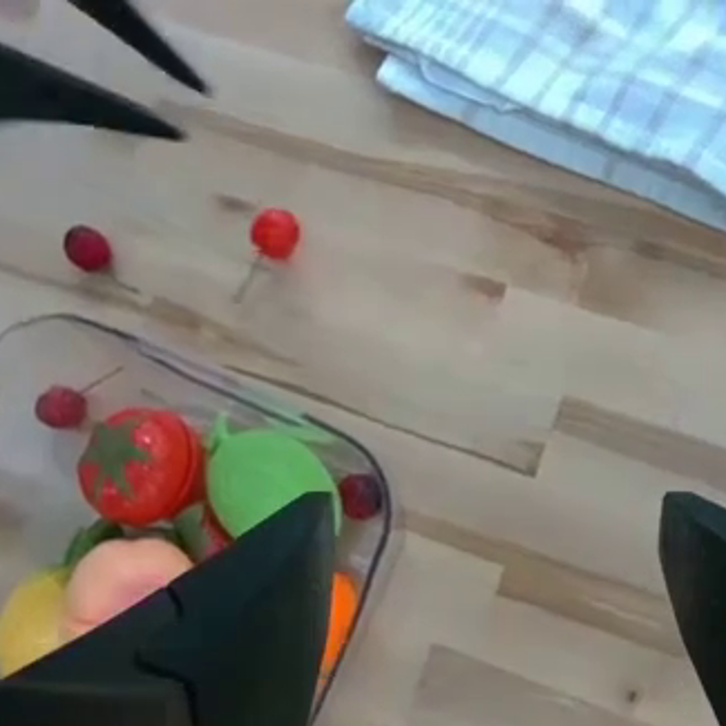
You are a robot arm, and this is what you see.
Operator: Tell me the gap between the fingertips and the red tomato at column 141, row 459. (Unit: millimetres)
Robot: 250 mm.
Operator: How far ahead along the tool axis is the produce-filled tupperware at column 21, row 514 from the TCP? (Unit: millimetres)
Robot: 229 mm.
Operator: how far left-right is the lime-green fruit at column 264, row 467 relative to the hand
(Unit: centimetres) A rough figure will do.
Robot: Left: 9 cm.
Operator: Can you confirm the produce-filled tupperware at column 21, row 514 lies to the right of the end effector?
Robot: No.
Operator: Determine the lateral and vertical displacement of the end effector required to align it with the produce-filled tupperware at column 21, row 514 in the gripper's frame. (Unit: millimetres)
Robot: Left: 229 mm, down: 130 mm.
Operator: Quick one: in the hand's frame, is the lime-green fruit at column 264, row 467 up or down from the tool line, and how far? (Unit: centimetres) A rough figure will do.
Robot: Down: 8 cm.
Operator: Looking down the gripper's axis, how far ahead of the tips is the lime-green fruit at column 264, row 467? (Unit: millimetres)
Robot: 190 mm.
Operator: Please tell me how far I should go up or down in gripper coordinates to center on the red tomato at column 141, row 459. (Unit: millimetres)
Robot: Down: 79 mm.
